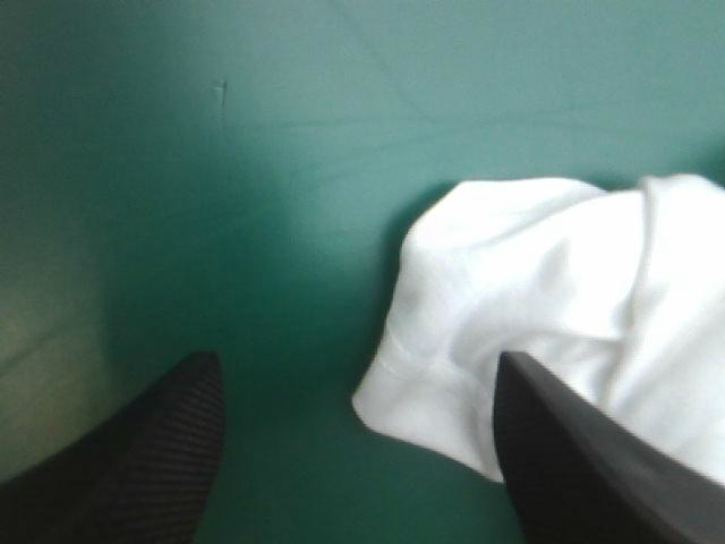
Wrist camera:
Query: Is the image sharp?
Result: No, the image looks soft and somewhat blurry.
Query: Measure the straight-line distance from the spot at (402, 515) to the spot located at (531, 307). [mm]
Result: 74
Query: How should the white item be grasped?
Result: Pinch a raised fold gently
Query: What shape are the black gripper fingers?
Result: Long and tapered, with blunt tips
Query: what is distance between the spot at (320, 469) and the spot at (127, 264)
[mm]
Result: 77
